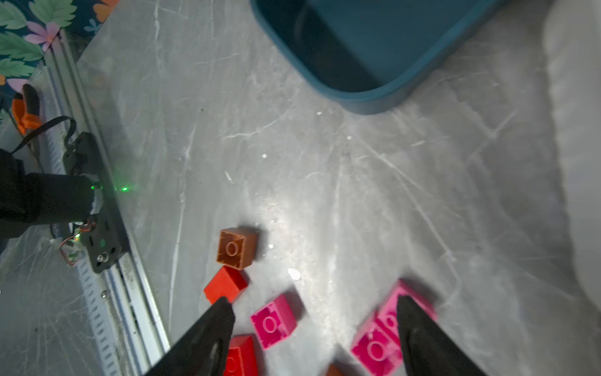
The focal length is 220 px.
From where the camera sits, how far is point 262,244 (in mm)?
237

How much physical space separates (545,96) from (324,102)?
16.9 cm

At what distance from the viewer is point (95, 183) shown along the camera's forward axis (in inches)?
12.72

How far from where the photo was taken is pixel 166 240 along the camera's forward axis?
288 millimetres

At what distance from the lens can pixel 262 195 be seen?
24.0cm

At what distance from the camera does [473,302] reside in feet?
0.55

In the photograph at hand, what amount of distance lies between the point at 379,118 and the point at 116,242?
36.4 centimetres

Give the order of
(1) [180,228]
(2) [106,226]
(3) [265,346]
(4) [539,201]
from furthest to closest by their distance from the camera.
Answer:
(2) [106,226] → (1) [180,228] → (3) [265,346] → (4) [539,201]

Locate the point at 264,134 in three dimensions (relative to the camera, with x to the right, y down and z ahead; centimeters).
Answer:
(-3.9, -5.6, 24.2)

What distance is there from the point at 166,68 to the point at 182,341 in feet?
1.12

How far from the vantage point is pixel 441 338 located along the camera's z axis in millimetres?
70

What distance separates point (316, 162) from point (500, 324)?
0.616ft

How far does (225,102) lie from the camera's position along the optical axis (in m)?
0.26

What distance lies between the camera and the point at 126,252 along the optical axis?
0.31 m

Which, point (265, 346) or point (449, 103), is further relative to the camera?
point (265, 346)

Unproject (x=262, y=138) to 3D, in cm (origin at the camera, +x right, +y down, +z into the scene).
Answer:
(-4.1, -5.1, 24.3)

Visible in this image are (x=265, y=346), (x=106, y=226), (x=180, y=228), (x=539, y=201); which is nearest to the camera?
(x=539, y=201)

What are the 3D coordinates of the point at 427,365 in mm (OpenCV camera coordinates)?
(42, 54, 72)

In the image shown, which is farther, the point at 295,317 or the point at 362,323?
the point at 295,317

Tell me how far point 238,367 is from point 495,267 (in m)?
0.24

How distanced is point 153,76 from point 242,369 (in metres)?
0.36

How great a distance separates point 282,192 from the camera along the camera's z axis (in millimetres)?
231
